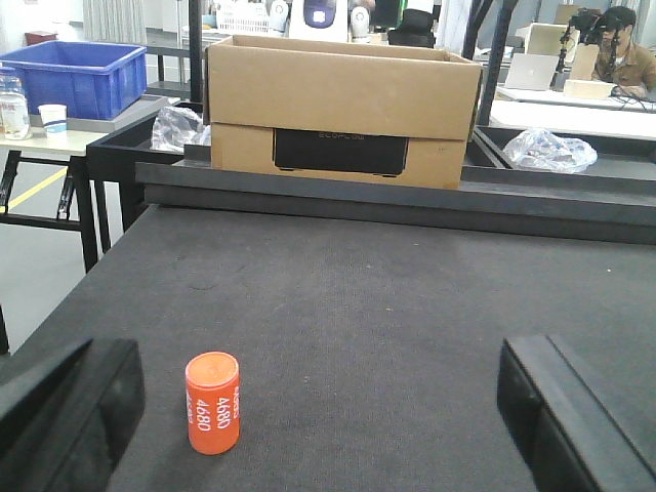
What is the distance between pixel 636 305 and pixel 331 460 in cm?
53.7

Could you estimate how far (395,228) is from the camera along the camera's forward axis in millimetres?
928

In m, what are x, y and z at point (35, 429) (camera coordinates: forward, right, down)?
(0.079, -0.044, 0.032)

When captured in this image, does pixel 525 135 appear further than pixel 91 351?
Yes

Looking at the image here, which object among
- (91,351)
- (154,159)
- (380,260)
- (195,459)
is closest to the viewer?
(91,351)

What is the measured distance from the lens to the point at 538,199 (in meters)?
0.911

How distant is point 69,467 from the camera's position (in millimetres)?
76

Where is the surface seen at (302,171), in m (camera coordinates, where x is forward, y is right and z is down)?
(0.924, -0.025, -0.098)

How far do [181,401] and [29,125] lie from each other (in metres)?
1.163

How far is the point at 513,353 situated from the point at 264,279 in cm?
65.3

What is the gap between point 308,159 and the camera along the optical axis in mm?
916

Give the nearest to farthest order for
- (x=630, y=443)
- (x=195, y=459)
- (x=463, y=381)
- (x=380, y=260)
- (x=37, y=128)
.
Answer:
(x=630, y=443), (x=195, y=459), (x=463, y=381), (x=380, y=260), (x=37, y=128)

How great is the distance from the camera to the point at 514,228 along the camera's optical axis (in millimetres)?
940

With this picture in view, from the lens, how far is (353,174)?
3.051 ft

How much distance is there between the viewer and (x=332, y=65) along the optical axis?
0.843m

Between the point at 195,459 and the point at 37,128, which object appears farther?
the point at 37,128

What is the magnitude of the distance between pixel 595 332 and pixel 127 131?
1220mm

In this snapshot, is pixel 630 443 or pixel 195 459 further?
pixel 195 459

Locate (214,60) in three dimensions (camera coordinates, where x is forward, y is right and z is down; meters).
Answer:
(0.838, -0.168, -0.271)

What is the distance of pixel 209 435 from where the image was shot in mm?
445

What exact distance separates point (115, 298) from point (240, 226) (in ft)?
0.904

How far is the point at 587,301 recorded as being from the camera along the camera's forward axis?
745mm
